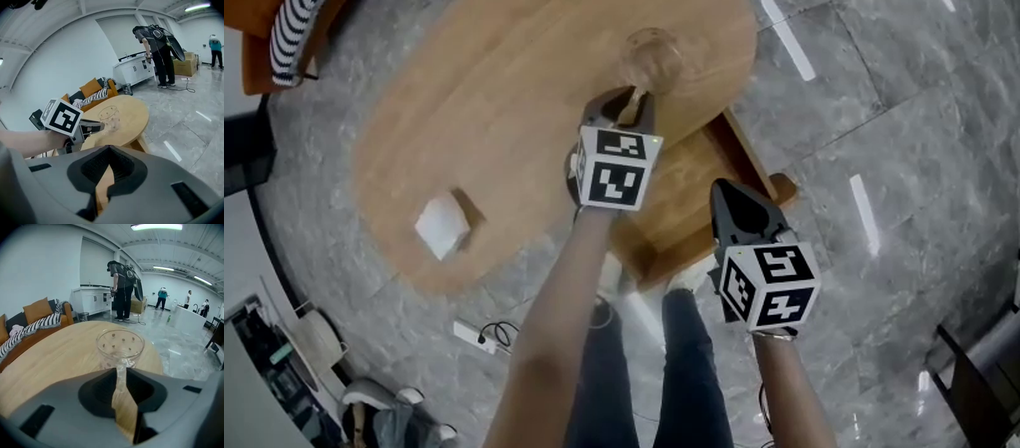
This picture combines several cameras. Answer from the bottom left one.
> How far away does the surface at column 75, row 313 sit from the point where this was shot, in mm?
1645 mm
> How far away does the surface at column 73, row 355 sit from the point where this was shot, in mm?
193 mm
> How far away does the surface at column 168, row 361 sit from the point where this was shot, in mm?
589 mm
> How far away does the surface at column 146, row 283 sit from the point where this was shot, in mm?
3728 mm
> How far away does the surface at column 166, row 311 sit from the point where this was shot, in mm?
3249 mm
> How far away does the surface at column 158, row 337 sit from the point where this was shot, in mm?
984 mm
